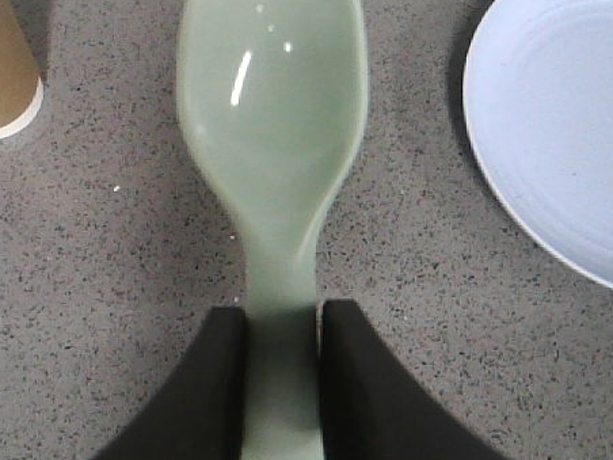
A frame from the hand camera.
From the camera, pixel (x=129, y=314) is more distant than pixel (x=356, y=106) by 23cm.
The depth of pixel (x=494, y=107) is 40cm.
Pixel (x=364, y=48) and pixel (x=160, y=457) differ in depth, and the closer of them is pixel (x=160, y=457).
A straight line from pixel (x=212, y=82) to pixel (x=160, y=457) would be 8cm long.
Pixel (x=212, y=82) is at a depth of 13cm.
distance from pixel (x=364, y=48) to pixel (x=494, y=107) is roughly 29cm
